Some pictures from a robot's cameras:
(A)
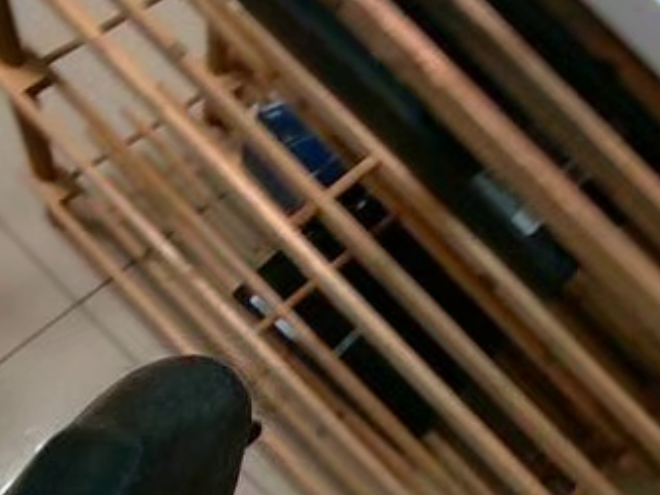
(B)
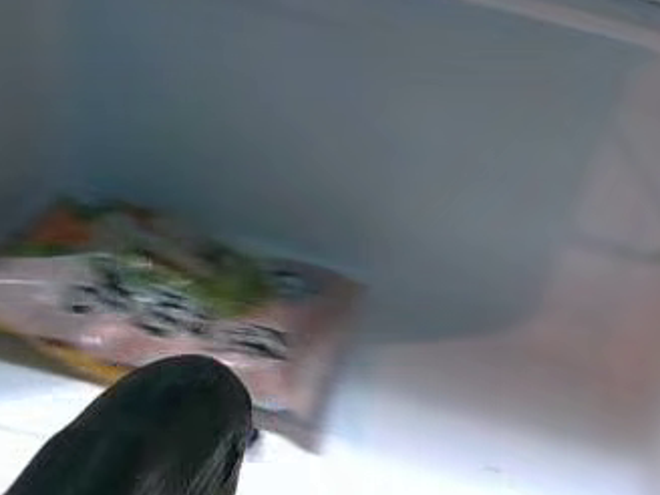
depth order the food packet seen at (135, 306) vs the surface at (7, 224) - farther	surface at (7, 224)
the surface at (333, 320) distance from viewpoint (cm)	40
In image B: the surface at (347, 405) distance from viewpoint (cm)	37
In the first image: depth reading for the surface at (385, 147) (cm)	43
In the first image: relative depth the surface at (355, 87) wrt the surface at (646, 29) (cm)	17
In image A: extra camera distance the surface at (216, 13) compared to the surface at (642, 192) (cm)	22
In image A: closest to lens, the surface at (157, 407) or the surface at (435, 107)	surface at (157, 407)
